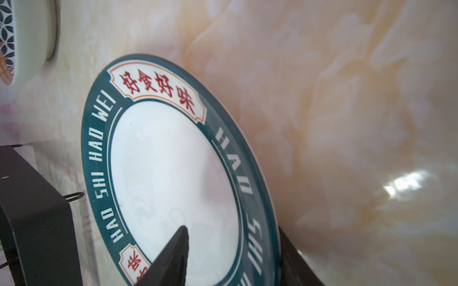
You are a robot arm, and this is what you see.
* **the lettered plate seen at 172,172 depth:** 12cm
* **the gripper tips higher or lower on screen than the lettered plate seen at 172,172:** lower
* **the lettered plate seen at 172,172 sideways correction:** 4cm to the left
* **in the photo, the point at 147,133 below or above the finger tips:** above
